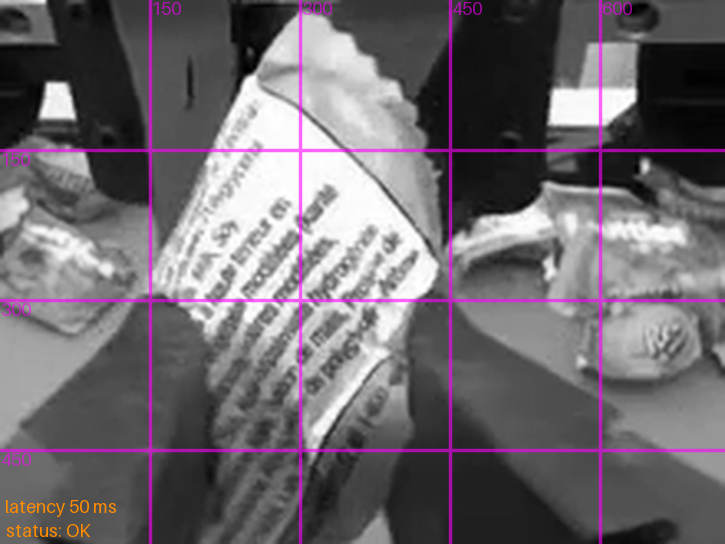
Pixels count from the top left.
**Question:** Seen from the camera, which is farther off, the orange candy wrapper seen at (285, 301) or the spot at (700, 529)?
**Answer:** That's the orange candy wrapper seen at (285, 301).

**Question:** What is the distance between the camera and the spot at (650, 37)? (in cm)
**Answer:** Looks like 17.0 centimeters.

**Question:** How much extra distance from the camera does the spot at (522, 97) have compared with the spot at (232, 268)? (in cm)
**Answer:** It's 6.5 centimeters farther away.

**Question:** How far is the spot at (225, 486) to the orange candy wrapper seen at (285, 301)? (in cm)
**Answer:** roughly 1.8 centimeters

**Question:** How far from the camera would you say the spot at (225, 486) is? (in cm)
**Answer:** It's roughly 10.0 centimeters from the lens.

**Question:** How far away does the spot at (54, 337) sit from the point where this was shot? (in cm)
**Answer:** Roughly 47.1 centimeters.

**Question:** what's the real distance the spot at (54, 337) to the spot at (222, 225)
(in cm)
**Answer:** About 39.5 centimeters, straight-line.

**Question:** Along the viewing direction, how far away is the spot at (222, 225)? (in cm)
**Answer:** The spot at (222, 225) sits about 9.8 centimeters away.

